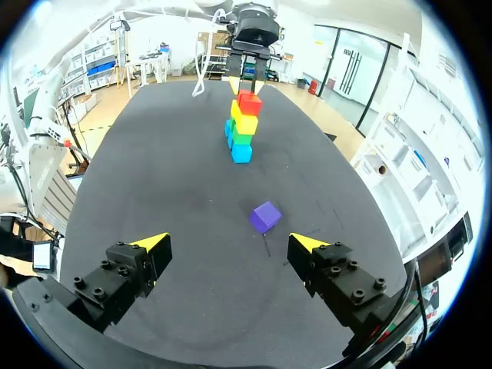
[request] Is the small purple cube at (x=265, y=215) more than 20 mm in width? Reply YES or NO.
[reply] YES
